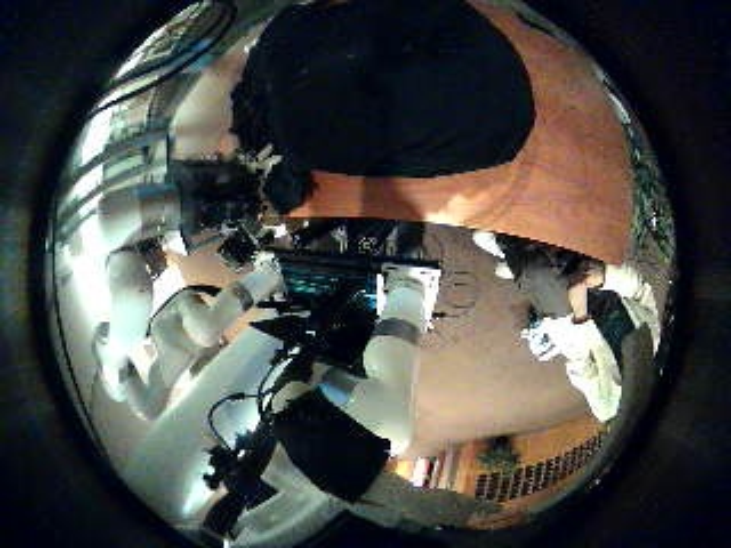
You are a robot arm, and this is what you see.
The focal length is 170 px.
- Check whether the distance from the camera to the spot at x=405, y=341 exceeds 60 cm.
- No.
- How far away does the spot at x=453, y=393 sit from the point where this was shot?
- 163.7 cm.
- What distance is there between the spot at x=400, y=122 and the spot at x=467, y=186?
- 13.8 cm.
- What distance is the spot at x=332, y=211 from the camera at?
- 32.2 cm.
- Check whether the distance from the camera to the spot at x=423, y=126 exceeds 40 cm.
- No.
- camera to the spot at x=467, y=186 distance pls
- 21.8 cm.
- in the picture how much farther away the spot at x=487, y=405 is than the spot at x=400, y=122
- 133.3 cm.
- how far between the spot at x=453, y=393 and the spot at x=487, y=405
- 64.1 cm.
